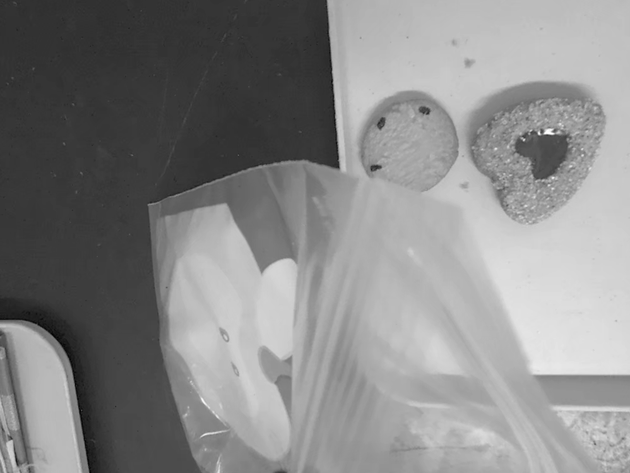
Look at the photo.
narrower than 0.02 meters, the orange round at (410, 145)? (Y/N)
N
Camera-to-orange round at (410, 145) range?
about 0.192 meters
